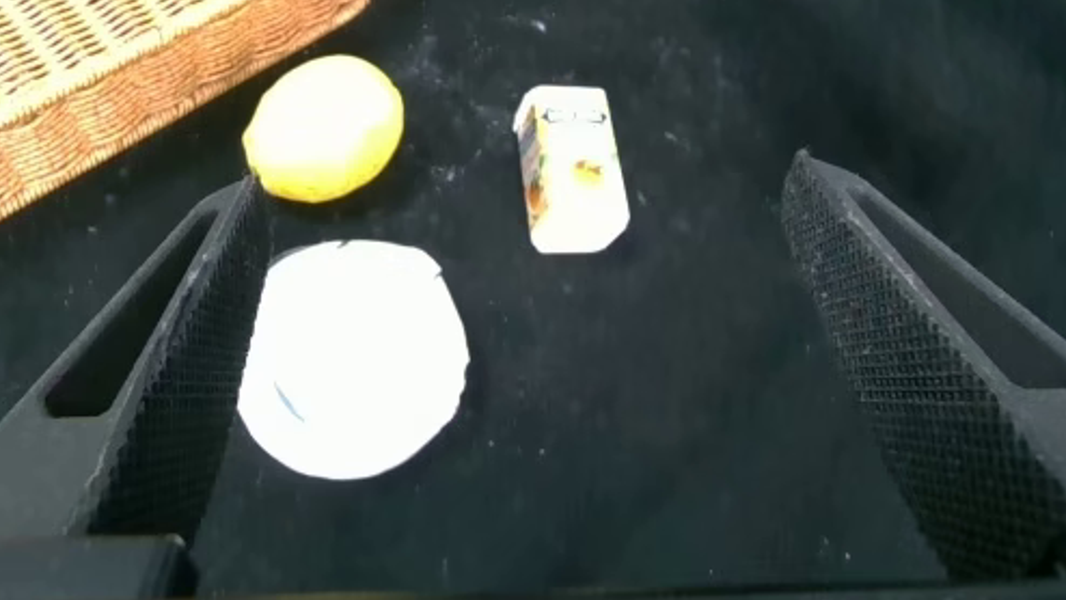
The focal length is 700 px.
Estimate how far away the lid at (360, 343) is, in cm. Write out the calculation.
True span ≈ 10.5 cm
Opposite edges: (334, 479), (381, 241)
Span in pixels = √((381 - 334)² + (479 - 241)²) = 243 px
Depth = focal length × true span / span in pixels = 700 × 10.5 / 243 = 30.2 cm
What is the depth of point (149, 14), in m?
0.376
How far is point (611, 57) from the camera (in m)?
0.438
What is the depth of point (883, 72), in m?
0.478
